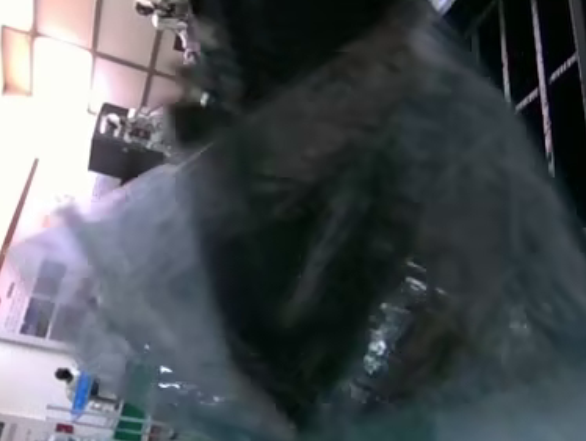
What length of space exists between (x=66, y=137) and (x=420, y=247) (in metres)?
8.414

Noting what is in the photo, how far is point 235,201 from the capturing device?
18.8 centimetres

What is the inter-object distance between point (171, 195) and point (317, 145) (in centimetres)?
4.7

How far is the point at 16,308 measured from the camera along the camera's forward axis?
726.0 centimetres

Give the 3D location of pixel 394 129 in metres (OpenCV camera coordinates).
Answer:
(0.031, -0.028, 0.193)

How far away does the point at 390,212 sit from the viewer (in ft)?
0.630

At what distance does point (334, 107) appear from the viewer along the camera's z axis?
0.629ft

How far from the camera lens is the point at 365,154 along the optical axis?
19.1 cm

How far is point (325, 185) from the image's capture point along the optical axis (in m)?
0.189

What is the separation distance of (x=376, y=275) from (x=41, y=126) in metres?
8.483

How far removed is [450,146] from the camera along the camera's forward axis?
0.638ft

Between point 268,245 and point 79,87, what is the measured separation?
7.901 m

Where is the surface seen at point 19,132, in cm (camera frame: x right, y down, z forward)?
(-346.5, -110.6, 791.1)

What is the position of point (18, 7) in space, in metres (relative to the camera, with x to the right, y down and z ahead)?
(-2.926, -2.260, 6.737)

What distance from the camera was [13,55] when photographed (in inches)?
283.89

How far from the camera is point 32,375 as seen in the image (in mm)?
6973
